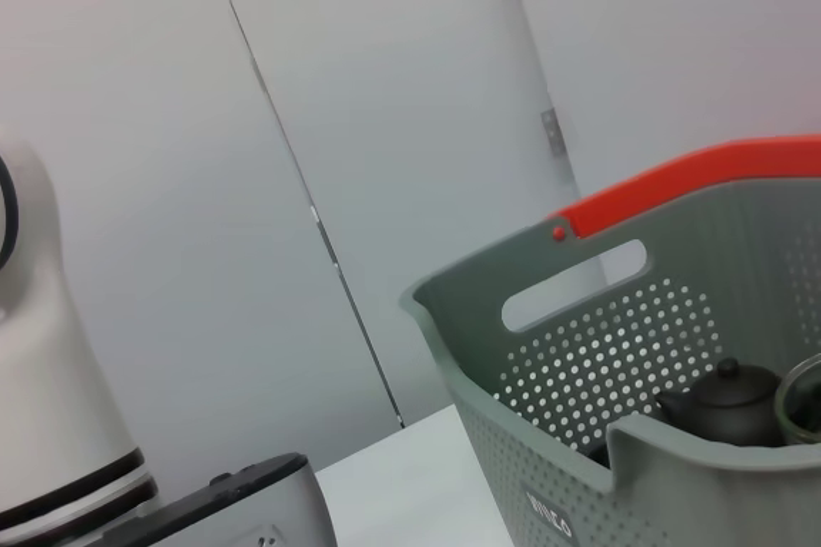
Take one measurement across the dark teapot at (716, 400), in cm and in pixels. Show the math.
Physical size ~ 7.8 cm
Endpoints: (656, 398), (772, 403)
Size in the image = sqrt((772 - 656)**2 + (403 - 398)**2) = 116 px
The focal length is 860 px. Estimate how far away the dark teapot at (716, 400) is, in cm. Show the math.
Depth = focal length * physical size / size in the image = 860 * 7.8 / 116 = 57.8 cm
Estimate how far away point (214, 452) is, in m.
0.905
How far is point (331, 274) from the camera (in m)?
0.869
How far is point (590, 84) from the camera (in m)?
0.777
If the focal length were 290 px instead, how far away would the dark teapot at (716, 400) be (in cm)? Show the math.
Depth = focal length * physical size / size in the image = 290 * 7.8 / 116 = 19.5 cm
